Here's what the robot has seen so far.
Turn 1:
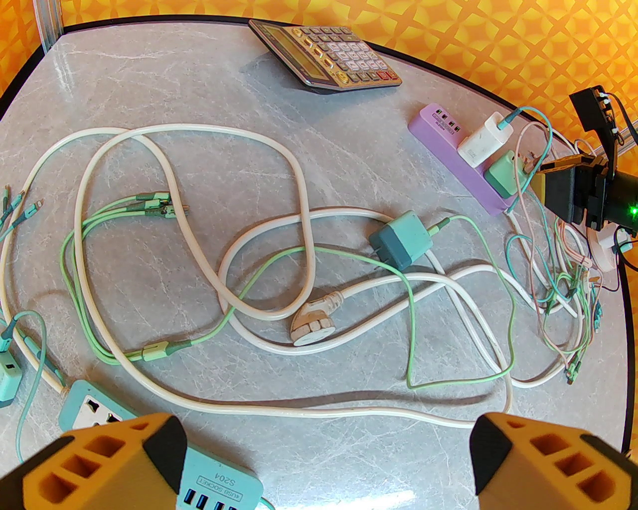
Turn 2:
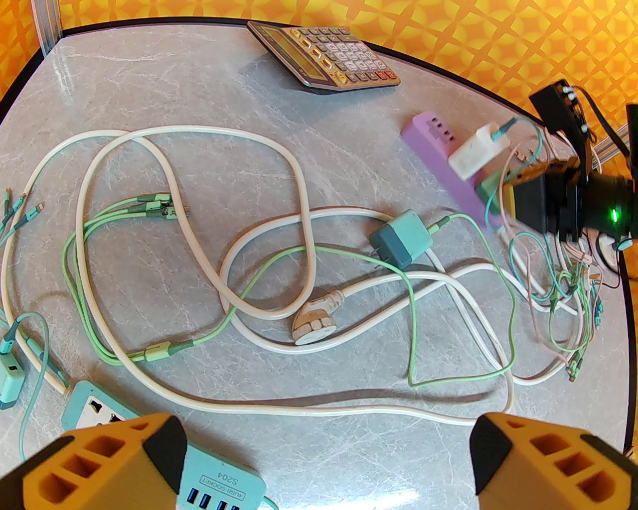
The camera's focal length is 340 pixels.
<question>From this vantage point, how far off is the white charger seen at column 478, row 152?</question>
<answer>Approx. 12 inches</answer>
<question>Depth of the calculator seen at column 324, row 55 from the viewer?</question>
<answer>Approx. 14 inches</answer>
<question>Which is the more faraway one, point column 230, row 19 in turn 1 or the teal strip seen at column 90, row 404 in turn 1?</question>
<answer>Point column 230, row 19 in turn 1</answer>
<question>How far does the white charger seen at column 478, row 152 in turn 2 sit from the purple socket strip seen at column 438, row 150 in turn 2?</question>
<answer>Approx. 2 inches</answer>
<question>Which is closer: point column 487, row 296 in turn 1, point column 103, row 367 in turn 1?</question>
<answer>Point column 103, row 367 in turn 1</answer>
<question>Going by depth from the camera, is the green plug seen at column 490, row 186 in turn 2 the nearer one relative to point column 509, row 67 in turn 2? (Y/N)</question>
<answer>Y</answer>
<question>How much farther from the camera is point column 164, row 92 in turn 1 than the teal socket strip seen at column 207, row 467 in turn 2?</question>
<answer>4 inches</answer>
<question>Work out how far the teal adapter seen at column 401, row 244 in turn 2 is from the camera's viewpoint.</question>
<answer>Approx. 11 inches</answer>
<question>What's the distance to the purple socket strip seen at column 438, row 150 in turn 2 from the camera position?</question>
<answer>Approx. 14 inches</answer>
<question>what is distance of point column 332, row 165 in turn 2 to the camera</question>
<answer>Approx. 13 inches</answer>
